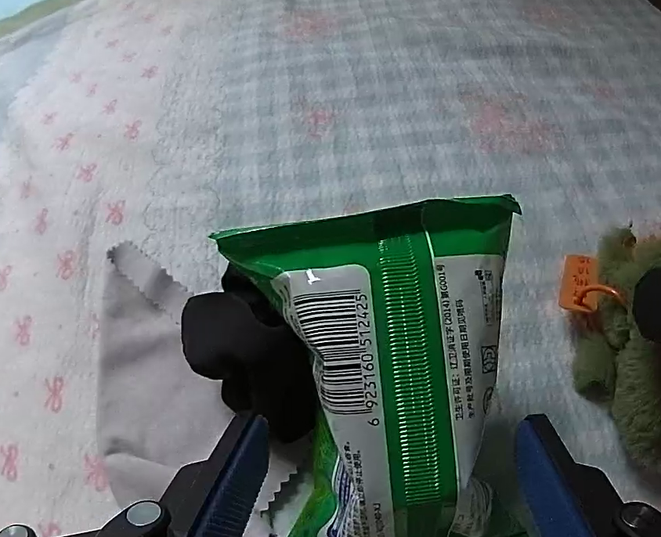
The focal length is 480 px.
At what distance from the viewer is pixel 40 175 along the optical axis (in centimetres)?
24.7

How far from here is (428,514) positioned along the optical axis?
0.10 metres

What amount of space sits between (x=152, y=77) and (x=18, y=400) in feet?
0.69

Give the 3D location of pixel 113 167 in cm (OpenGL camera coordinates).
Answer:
(-11.8, 5.5, -24.0)

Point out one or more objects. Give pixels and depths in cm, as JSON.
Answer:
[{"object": "green packet", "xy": [394, 383], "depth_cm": 9.9}, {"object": "grey cloth", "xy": [142, 352], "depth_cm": 17.8}]

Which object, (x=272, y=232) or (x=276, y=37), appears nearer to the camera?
(x=272, y=232)

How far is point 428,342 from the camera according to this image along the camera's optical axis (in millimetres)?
101

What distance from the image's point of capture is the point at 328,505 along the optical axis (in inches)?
4.65

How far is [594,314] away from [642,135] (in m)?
0.13

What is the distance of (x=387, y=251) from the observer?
10.8 centimetres

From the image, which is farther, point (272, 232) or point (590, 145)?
point (590, 145)

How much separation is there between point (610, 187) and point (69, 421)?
25.7 centimetres

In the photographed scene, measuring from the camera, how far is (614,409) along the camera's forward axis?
0.13m

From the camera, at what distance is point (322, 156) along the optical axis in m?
0.22

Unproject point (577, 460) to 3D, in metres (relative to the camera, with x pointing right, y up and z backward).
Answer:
(0.080, -0.063, -0.134)

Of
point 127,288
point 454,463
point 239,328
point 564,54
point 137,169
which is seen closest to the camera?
point 454,463

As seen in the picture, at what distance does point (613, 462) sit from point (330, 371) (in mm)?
106

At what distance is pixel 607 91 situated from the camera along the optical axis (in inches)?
9.25
